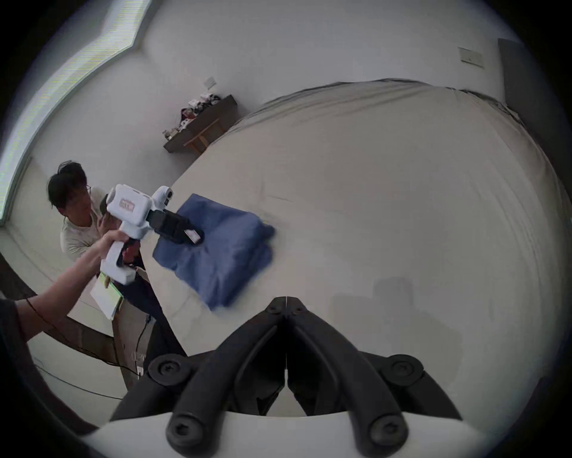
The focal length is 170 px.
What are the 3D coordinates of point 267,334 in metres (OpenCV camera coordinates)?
(-0.009, 0.051, 0.072)

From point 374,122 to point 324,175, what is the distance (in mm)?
295

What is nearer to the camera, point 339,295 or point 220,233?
point 339,295

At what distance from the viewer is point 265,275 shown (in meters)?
0.276

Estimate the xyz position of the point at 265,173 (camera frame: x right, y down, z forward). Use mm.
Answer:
(-58, -159, 466)

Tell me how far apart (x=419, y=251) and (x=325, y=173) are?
9.96 inches

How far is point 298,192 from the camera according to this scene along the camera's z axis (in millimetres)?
360

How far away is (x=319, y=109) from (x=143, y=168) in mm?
2181

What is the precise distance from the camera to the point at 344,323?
0.186 metres

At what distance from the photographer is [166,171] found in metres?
1.788

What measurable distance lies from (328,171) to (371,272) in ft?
0.807

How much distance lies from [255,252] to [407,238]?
9.96 inches

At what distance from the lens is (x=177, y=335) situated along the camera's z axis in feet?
0.889

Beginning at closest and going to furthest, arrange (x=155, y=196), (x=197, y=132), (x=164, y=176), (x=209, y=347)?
(x=209, y=347), (x=155, y=196), (x=197, y=132), (x=164, y=176)

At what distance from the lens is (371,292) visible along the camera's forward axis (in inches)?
7.60

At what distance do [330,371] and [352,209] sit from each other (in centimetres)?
26.8

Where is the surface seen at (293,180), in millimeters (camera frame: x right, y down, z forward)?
(19, -115, 392)

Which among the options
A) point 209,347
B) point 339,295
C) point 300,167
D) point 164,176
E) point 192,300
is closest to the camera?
point 339,295

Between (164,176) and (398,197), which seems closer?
(398,197)

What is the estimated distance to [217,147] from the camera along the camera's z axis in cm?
91.2

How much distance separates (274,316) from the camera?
0.085 metres

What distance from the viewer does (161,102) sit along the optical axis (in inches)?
54.10

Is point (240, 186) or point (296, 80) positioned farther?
point (296, 80)
